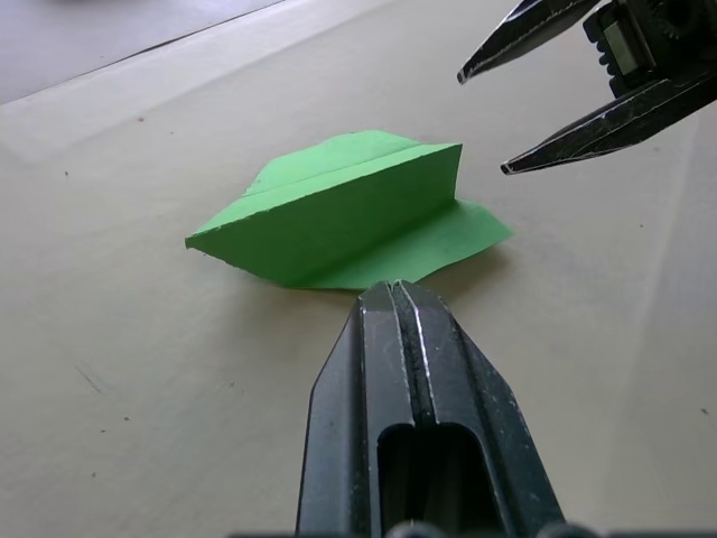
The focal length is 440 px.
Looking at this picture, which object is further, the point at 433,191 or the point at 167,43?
the point at 167,43

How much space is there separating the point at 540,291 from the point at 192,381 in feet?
0.516

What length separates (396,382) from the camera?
63mm

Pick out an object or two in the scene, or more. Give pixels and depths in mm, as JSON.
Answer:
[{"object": "paper", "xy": [359, 224], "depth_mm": 191}]

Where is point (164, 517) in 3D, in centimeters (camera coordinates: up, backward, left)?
(-7.7, -13.4, 6.0)

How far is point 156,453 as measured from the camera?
0.144m

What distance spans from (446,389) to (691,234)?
25.8 centimetres

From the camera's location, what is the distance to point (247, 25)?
1.099 feet

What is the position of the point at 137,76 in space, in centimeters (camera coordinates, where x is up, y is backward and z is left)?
(12.0, -27.5, 13.9)

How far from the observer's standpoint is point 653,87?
143 millimetres

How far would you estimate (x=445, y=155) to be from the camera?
0.212 meters

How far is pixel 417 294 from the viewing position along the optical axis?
82mm

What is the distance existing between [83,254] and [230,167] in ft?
0.269

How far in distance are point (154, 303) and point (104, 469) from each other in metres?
0.063

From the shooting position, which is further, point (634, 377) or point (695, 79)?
point (634, 377)

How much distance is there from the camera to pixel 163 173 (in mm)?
223

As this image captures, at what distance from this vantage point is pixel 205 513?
0.136 m

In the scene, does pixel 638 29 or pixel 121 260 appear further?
pixel 121 260
